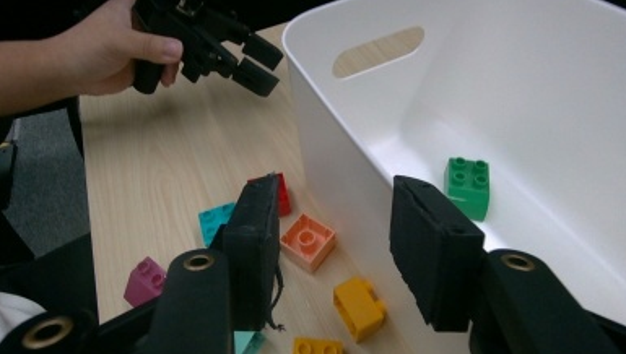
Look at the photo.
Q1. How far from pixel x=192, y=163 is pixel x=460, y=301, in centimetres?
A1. roughly 31.5 cm

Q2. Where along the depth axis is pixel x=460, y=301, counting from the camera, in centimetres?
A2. roughly 7.6 cm

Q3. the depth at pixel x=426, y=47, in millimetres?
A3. roughly 292 mm

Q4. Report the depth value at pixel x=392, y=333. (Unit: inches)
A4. roughly 9.5 in

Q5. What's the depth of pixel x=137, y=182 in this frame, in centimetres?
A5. roughly 33.7 cm

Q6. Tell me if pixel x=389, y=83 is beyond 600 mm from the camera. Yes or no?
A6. no

